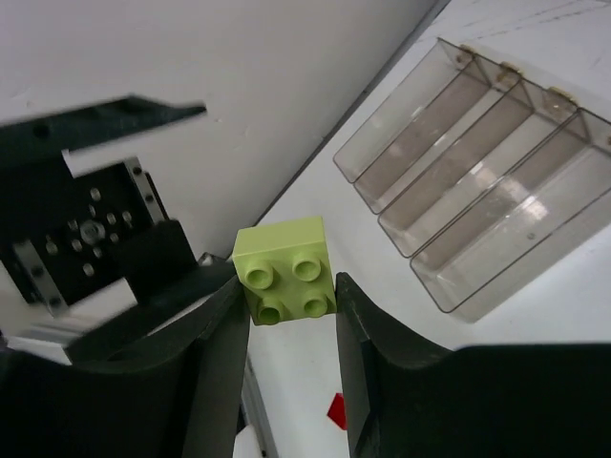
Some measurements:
Question: What is the distance between the camera and the green lego (centimetres)? Roughly is fine. Write numbers in words.
Answer: thirteen centimetres

Question: Before I do anything, I need to know how wide the green lego is. Report lengths in centimetres. Roughly is fine. Write numbers in words.
Answer: three centimetres

